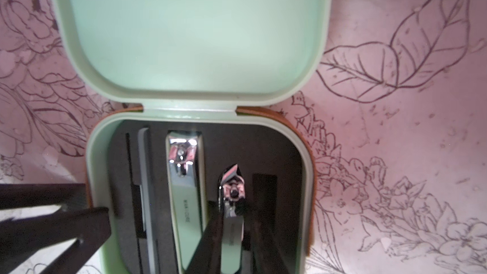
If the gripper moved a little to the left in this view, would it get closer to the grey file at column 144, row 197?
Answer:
yes
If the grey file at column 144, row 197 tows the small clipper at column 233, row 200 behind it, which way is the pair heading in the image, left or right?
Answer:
left
